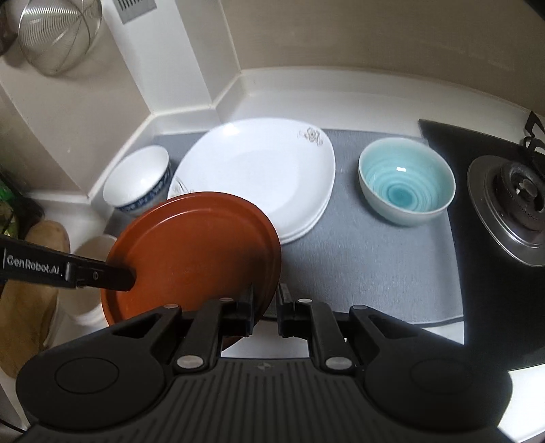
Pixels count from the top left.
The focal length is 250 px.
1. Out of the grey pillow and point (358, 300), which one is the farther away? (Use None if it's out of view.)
None
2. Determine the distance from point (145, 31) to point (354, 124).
15.5 inches.
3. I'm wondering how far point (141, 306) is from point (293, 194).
8.6 inches.
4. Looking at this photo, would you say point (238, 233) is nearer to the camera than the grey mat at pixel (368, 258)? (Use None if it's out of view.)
Yes.
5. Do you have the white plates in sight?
Yes.
